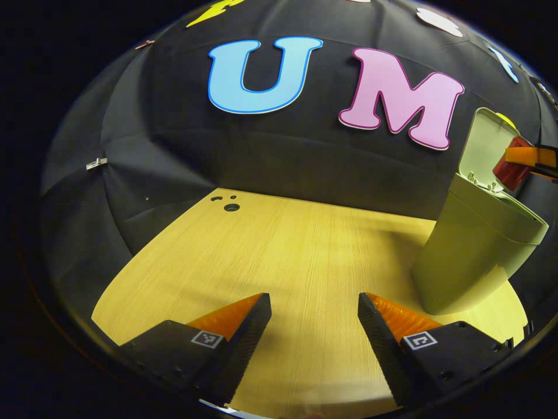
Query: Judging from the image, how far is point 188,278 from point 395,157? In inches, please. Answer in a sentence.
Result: The straight-line distance between point 188,278 and point 395,157 is 25.3 in.
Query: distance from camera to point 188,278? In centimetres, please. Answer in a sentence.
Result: In this image, the depth of point 188,278 is roughly 33.5 cm.
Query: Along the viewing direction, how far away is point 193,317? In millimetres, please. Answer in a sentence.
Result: The estimated depth of point 193,317 from the camera is 252 mm.
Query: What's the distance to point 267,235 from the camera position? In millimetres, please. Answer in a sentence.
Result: From where the picture was taken, point 267,235 is about 487 mm away.
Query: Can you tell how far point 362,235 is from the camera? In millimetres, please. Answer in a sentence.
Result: The depth of point 362,235 is 496 mm.
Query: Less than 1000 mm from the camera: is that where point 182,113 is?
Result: yep
